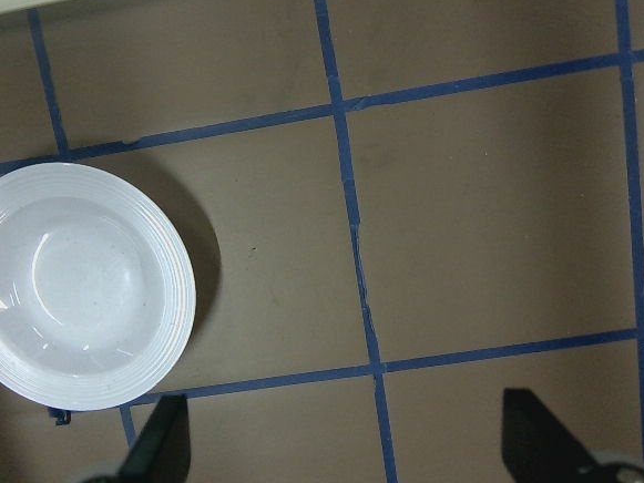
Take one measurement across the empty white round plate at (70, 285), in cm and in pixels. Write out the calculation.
Real size ≈ 22.4 cm
Opposite edges: (71, 164), (71, 410)
Size in the image = 410 - 164 = 246 px
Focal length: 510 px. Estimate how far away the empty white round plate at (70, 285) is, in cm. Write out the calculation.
Depth = focal length × real size / size in the image = 510 × 22.4 / 246 = 46.4 cm
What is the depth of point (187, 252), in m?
0.466
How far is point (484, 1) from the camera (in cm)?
41.9
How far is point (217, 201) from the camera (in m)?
0.457
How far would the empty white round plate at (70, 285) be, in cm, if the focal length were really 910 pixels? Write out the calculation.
Depth = focal length × real size / size in the image = 910 × 22.4 / 246 = 82.9 cm
